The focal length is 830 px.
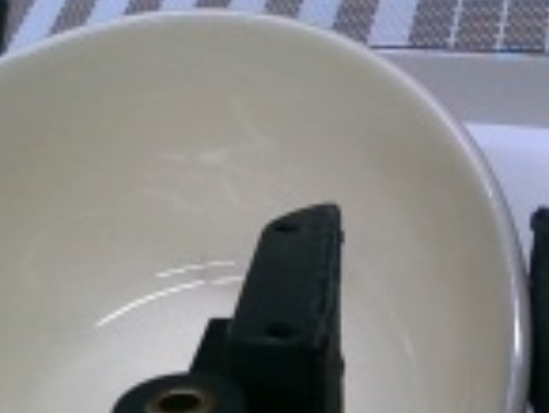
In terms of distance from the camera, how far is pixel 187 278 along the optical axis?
0.171 metres

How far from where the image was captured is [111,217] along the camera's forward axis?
165mm

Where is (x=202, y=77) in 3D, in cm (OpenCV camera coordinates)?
(-1.1, -2.1, 14.1)

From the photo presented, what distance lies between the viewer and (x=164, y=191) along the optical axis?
0.534ft

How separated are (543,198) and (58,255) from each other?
0.106 metres

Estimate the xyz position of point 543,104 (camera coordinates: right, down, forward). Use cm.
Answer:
(6.4, -2.4, 19.0)

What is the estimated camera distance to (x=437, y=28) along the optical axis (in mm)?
225

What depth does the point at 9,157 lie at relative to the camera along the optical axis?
0.150m

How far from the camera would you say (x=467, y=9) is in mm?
226

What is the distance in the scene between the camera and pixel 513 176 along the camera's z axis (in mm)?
191

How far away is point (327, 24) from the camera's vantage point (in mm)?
237

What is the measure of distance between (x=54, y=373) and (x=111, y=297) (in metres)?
0.018
